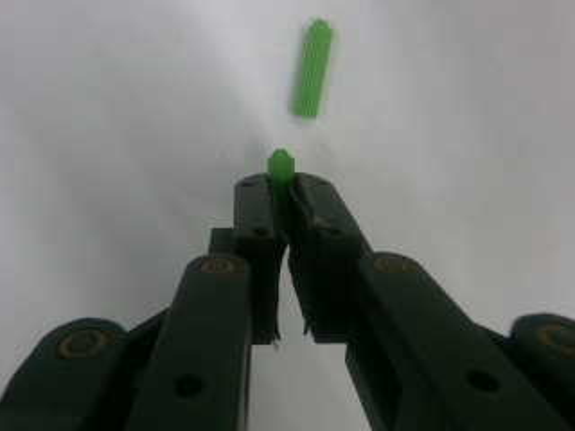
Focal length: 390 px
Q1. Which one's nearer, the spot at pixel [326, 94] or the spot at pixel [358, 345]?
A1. The spot at pixel [358, 345].

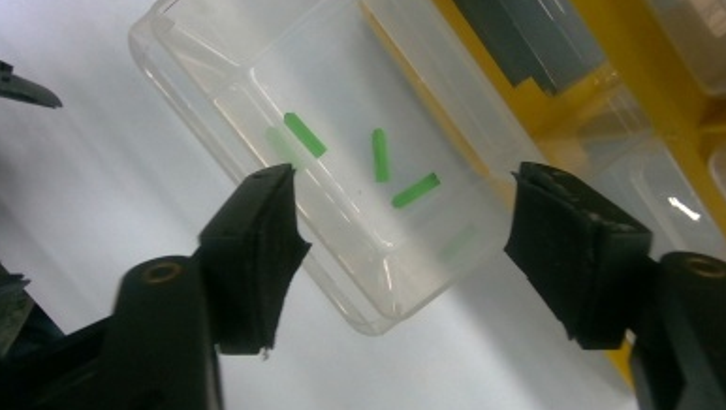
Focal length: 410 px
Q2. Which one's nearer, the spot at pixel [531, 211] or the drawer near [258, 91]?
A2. The spot at pixel [531, 211].

